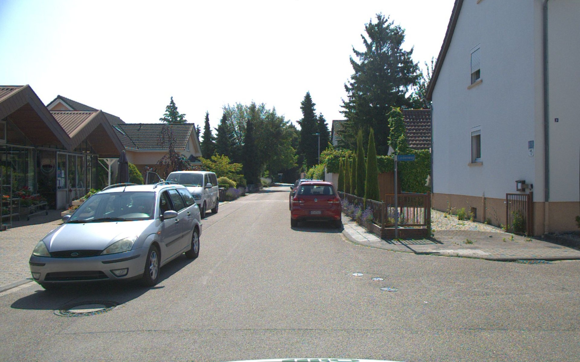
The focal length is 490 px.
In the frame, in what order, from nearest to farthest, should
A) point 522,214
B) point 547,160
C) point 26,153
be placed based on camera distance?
point 547,160, point 522,214, point 26,153

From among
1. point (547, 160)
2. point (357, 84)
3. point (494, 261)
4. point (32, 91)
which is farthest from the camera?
point (357, 84)

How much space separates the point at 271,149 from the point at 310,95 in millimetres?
9153

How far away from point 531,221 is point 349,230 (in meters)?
5.23

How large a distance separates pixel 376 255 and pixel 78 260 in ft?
19.1

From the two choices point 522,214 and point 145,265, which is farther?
point 522,214

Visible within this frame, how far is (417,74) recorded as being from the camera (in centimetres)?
5286

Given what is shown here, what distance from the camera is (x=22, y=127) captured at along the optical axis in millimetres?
19200

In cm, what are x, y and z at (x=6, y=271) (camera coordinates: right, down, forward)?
(-542, 167, 918)

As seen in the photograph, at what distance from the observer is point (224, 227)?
16433 millimetres

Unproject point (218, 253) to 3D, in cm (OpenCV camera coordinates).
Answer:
(-164, 155, 1053)

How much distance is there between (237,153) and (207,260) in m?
51.1

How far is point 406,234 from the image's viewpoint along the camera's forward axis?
42.8ft

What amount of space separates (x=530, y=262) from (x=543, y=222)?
395cm

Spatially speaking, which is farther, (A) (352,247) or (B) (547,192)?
(B) (547,192)

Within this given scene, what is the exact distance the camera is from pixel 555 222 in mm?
13025

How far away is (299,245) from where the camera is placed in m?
11.8

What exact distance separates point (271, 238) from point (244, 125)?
53.9 meters

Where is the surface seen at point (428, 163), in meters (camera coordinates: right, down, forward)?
(7.45, -0.78, 27.26)

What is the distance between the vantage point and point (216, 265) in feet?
29.7

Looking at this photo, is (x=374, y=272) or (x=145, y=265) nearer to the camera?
(x=145, y=265)

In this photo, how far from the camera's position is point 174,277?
25.9 ft

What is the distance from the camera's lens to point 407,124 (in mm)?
29340
